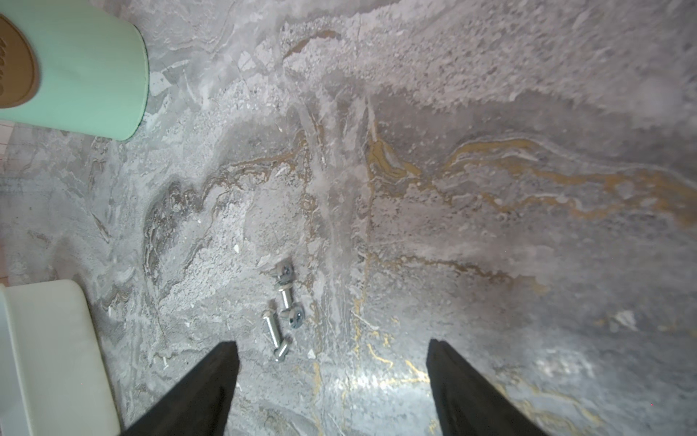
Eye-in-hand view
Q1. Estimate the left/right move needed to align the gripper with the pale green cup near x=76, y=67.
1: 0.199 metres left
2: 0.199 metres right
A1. 1

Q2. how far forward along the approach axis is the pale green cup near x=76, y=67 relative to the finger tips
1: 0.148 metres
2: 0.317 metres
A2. 1

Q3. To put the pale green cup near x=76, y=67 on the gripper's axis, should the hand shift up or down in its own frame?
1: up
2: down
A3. 1

